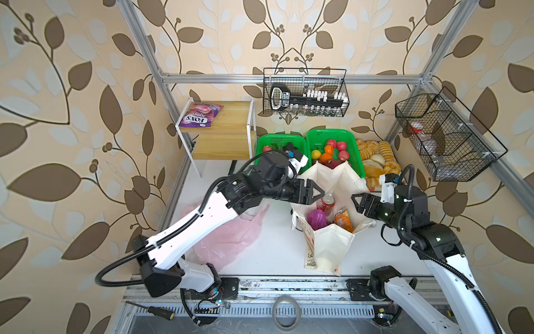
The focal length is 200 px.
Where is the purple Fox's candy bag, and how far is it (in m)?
(199, 114), 0.851 m
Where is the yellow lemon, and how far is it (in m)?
(316, 154), 1.125 m
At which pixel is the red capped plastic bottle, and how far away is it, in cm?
(416, 127), 81.8 cm
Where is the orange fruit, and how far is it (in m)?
(329, 149), 1.138 m
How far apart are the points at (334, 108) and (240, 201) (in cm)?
63.7
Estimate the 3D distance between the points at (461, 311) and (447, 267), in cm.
8.9
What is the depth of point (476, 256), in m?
0.708
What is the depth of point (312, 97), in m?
0.839
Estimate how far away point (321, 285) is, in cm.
76.6
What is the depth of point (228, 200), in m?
0.434
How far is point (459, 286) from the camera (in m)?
0.405
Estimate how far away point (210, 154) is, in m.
0.962
